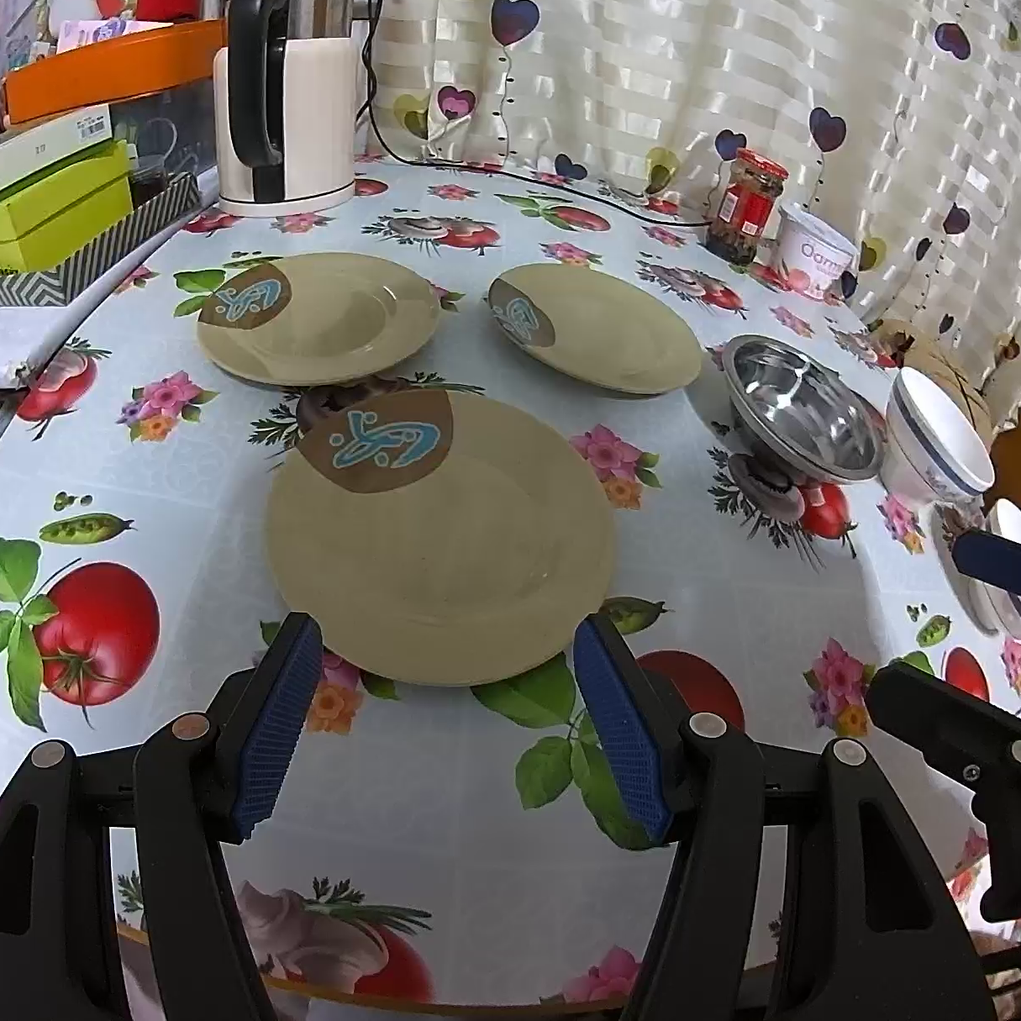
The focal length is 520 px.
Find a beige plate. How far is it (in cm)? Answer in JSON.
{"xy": [444, 537], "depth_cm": 22.0}
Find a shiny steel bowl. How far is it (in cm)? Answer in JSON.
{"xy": [794, 408], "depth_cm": 29.8}
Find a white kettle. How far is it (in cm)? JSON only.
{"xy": [286, 71], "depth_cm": 31.4}
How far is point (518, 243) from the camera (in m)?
0.419
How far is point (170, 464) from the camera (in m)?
0.234
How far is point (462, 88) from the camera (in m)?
0.507
